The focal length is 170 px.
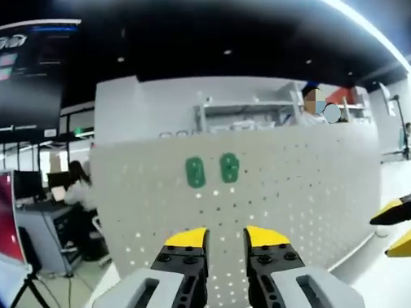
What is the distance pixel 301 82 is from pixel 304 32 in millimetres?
1436

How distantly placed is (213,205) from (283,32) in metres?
2.622

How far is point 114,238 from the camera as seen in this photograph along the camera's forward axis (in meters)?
0.226

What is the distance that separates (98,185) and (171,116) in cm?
257.7

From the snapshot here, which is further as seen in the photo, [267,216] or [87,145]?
[87,145]

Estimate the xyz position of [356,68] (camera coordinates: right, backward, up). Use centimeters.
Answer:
(336.6, -241.7, 192.3)

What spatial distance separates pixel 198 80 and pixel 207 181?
9.356 feet

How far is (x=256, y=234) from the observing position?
93 millimetres

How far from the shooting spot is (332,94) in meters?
3.124

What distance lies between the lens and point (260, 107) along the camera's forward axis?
99.29 inches

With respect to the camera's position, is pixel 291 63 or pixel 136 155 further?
pixel 291 63

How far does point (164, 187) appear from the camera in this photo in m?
0.242

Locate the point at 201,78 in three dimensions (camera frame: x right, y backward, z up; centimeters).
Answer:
(-8.4, -280.1, 129.8)

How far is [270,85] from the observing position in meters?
2.980

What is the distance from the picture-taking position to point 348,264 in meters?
0.262

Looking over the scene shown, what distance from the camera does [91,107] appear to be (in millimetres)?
2908

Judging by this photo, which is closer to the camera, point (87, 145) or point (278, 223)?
point (278, 223)
